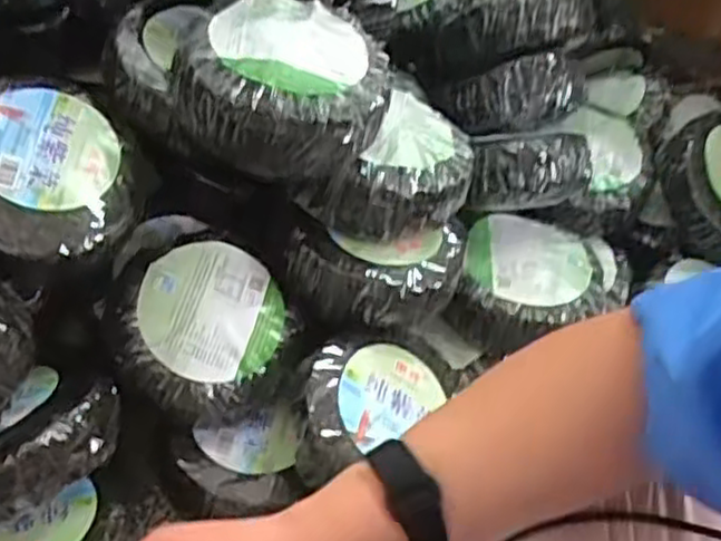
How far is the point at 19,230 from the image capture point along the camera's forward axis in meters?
0.716

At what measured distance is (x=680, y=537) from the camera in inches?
18.03

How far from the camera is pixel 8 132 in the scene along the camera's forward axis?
75.1 cm

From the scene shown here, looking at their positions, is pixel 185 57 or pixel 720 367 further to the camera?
pixel 185 57

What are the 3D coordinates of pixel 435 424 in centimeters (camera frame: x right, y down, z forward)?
(4.0, 8.2, 43.0)

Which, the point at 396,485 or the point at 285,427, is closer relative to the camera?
the point at 396,485

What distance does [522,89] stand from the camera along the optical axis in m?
0.975

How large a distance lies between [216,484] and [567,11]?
0.678m

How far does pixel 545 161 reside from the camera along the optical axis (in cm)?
89.9

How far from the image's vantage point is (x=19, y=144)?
74.8 cm

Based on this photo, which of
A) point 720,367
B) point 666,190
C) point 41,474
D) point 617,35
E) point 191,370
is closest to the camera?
point 720,367

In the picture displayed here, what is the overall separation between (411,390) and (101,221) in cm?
34.8

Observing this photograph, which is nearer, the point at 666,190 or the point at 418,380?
the point at 418,380

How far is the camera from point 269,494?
809mm

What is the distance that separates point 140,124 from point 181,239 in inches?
4.87

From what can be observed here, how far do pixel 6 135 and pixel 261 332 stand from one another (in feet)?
0.999

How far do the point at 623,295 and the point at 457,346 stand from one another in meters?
0.252

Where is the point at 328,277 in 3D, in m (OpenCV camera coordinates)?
(-0.032, 0.007, 0.790)

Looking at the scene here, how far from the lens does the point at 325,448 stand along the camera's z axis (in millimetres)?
760

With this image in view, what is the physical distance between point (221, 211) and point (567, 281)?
0.406m

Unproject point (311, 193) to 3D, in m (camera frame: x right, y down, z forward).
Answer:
(-0.048, -0.076, 0.796)

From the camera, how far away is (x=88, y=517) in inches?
30.45

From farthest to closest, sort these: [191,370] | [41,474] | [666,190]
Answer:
[666,190] > [191,370] > [41,474]
